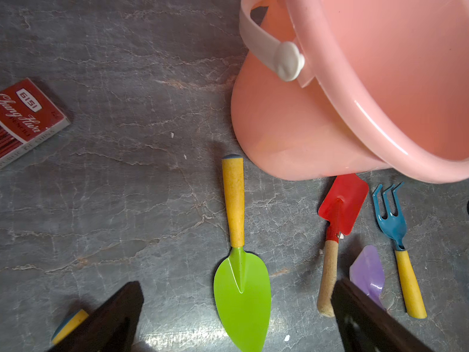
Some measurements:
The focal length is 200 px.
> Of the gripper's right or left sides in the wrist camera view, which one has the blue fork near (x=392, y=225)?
right
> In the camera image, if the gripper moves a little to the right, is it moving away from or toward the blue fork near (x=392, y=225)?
toward
